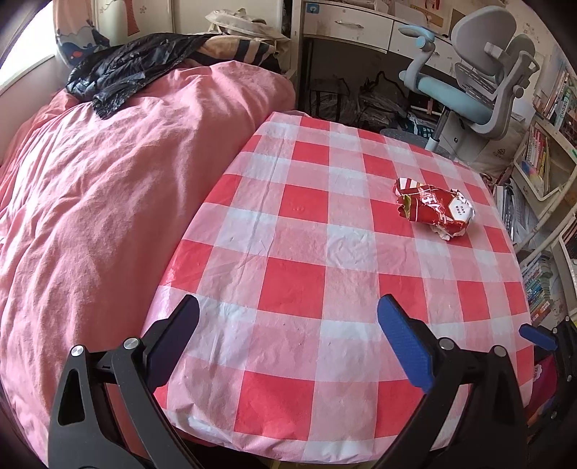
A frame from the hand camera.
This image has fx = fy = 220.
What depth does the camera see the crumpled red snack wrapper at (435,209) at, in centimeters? 23.0
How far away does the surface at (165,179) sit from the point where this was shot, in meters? 0.235
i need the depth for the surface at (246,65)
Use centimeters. 44.5
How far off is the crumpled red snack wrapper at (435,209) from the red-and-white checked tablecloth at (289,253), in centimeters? 18.7
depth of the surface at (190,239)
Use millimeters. 217
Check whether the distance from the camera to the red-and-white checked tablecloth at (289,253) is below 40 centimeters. Yep.
